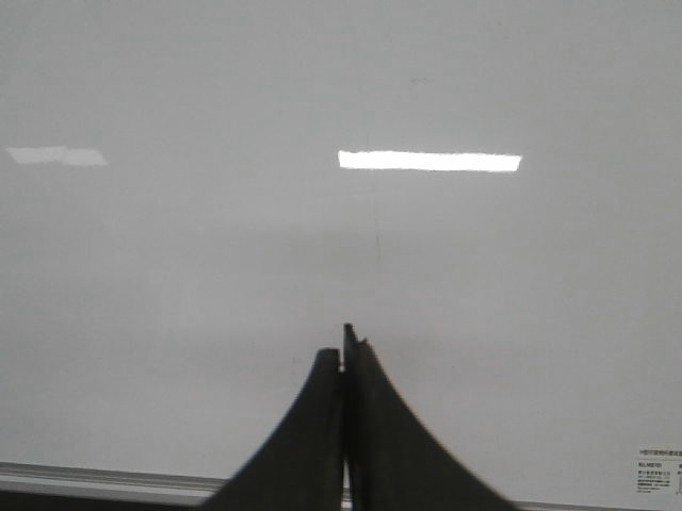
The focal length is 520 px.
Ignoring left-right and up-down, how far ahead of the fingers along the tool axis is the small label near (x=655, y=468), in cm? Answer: about 14.5 centimetres
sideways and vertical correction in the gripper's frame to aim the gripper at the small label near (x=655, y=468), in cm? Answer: right 18.1 centimetres and down 16.0 centimetres
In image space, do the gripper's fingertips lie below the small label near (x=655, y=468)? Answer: no
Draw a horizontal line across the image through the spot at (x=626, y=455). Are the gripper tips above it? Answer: yes
